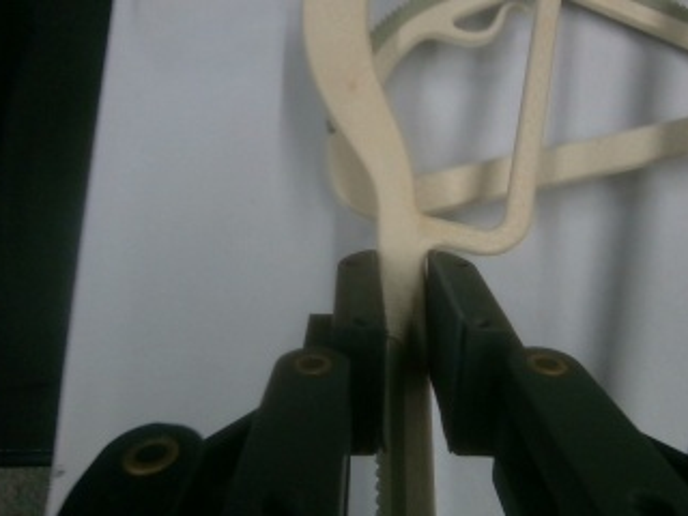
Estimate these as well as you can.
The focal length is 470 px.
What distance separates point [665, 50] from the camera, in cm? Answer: 15.6
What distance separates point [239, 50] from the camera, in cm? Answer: 16.6
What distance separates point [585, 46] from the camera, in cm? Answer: 15.9
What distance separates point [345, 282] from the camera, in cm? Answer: 8.9
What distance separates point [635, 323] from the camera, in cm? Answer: 14.1
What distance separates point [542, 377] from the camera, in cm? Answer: 6.5
